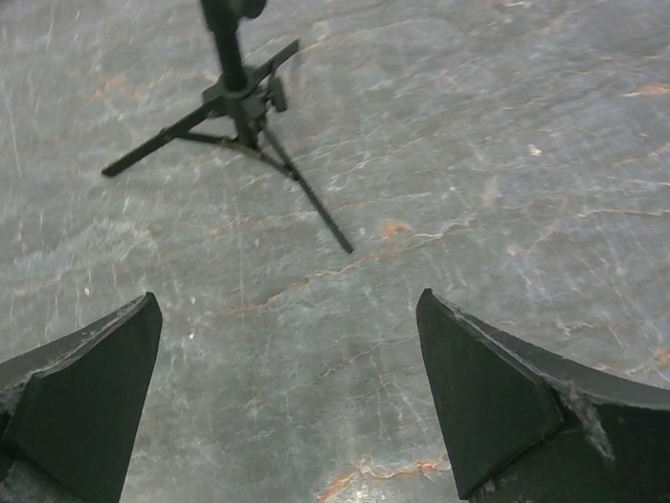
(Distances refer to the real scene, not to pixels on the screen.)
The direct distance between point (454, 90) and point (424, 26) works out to 7.0 centimeters.
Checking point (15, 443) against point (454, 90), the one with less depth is point (15, 443).
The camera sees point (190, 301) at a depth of 29.0 centimeters.
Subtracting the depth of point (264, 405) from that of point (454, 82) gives 9.8 centimeters.
